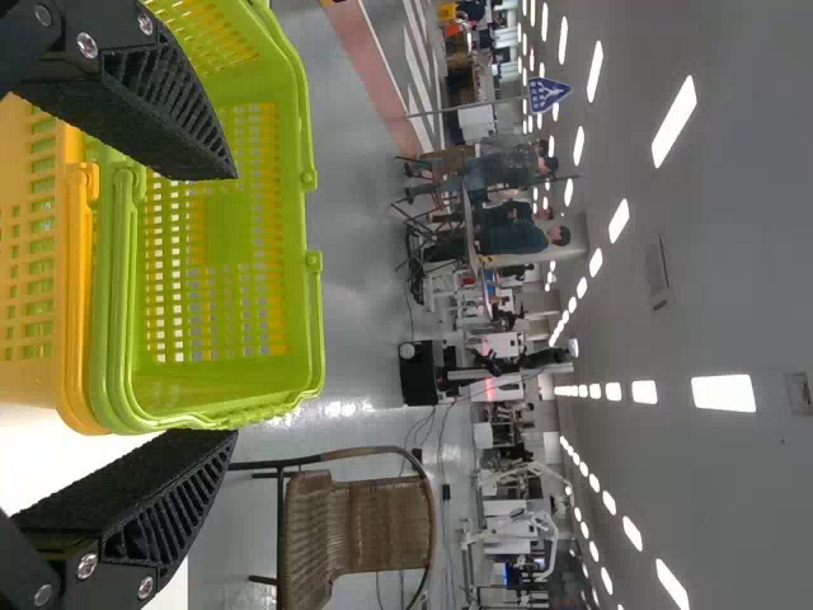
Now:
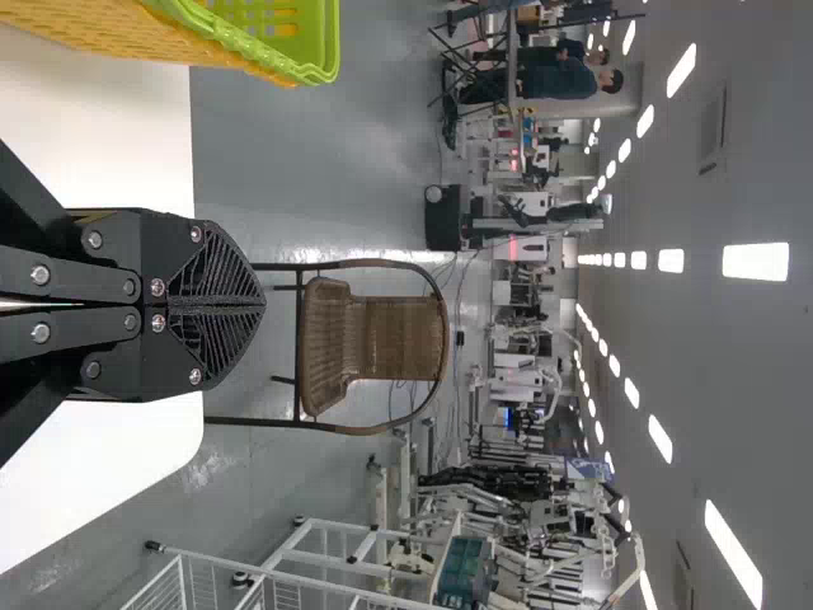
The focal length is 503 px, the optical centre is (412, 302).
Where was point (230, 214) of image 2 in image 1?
hidden
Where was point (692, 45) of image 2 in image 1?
[624, 200]
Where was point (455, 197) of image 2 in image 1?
[428, 353]
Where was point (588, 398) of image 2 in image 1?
[589, 540]
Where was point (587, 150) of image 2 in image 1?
[547, 287]
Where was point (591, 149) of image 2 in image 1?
[551, 286]
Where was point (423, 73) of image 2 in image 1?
[389, 241]
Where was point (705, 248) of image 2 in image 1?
[674, 379]
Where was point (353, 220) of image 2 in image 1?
[330, 390]
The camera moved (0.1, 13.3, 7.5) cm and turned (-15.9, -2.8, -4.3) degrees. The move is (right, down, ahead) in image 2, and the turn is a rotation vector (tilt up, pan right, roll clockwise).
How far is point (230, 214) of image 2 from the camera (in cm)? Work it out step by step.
Same point in image 1: hidden, so can't triangulate
Depth: about 176.7 cm
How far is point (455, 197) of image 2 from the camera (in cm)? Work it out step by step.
Same point in image 1: (428, 353)
Lens distortion: small
With the camera's turn undone = (428, 353) rotated by (15.9, 2.8, 4.3) degrees = (454, 214)
Disparity in y = 214 - 197 = 17 px
Pixels from centre = 214 - 302 = -88 px
Depth = (focal length * move down - pixels from centre * move ahead) / disparity = (503 * 13.3 - (-88) * 7.5) / 17 = (6689.9 - (-660)) / 17 = 7349.9 / 17 = 432.3 cm
